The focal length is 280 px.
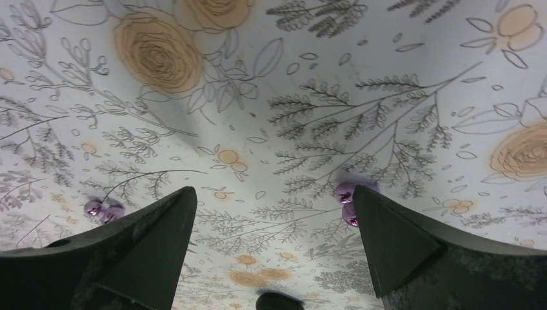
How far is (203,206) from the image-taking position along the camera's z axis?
0.21 meters

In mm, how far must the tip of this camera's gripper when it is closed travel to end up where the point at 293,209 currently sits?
52

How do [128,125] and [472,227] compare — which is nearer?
[128,125]

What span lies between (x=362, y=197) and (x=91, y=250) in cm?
11.1

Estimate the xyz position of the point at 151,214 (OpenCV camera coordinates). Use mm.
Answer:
(-45, 21, 101)

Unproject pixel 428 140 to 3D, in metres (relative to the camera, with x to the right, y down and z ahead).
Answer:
(0.074, -0.009, 0.135)

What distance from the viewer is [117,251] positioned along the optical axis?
7.7 cm

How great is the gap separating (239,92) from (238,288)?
0.940ft

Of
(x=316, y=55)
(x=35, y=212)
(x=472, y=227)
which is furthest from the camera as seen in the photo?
(x=35, y=212)

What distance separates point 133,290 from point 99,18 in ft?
0.35

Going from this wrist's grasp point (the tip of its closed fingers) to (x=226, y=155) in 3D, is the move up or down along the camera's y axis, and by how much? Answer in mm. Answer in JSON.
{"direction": "up", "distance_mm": 20}

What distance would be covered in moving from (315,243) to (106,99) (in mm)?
178

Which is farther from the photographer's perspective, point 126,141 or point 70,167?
point 70,167

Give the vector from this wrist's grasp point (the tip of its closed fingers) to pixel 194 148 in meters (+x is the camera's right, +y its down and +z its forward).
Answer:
(-0.047, -0.024, 0.014)

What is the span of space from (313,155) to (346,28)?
6.9 cm

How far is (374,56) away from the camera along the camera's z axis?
0.11 meters

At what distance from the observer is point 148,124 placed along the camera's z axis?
155mm

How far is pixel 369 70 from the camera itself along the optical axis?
114 millimetres

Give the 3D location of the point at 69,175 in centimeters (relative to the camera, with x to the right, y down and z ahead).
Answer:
(-15.4, 1.3, 20.6)

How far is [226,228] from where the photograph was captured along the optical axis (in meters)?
0.23

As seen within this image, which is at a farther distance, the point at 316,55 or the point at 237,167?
the point at 237,167

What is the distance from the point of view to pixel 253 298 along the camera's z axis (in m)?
0.36

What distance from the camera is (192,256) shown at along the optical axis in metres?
0.29

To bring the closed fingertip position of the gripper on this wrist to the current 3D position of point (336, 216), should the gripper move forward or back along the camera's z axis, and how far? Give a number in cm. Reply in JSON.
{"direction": "forward", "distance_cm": 4.5}

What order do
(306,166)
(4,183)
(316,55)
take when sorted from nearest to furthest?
(316,55) < (306,166) < (4,183)

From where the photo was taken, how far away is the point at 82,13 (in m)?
0.11

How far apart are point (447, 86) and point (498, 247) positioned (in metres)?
0.07
